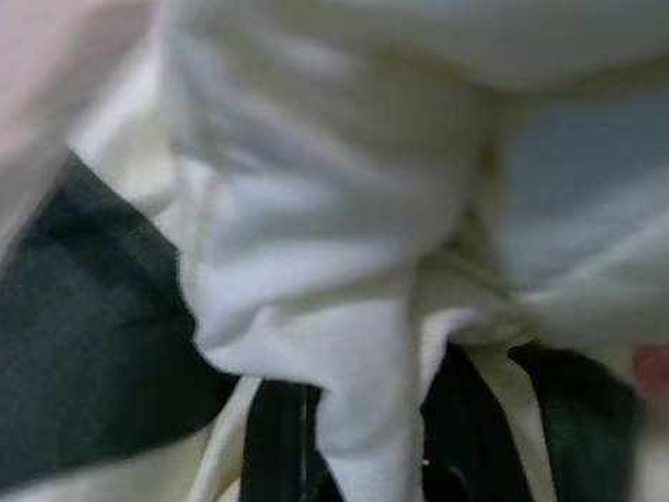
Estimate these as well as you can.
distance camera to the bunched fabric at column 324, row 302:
7 centimetres
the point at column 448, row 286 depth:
7 centimetres
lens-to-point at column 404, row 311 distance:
7 centimetres
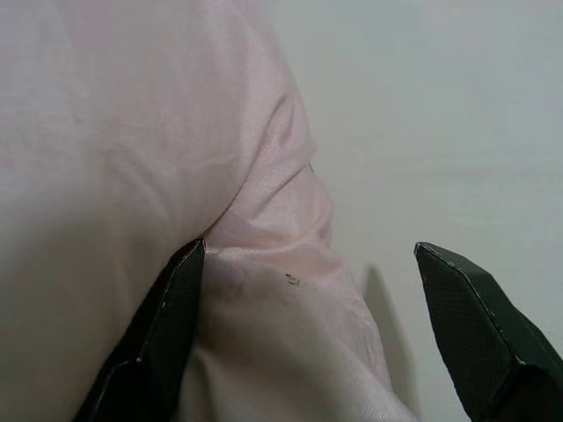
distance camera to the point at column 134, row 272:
8 centimetres
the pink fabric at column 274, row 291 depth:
9 centimetres
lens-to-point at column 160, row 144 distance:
9 centimetres
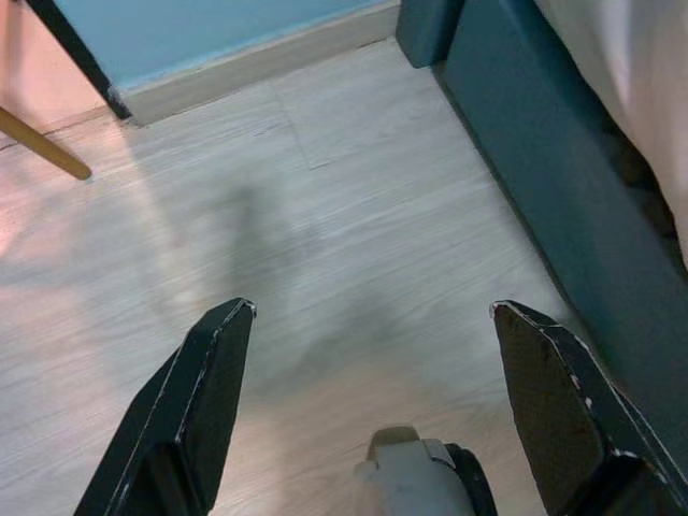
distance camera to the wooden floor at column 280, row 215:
61 centimetres
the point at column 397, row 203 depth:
62 centimetres
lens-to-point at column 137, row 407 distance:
7 centimetres
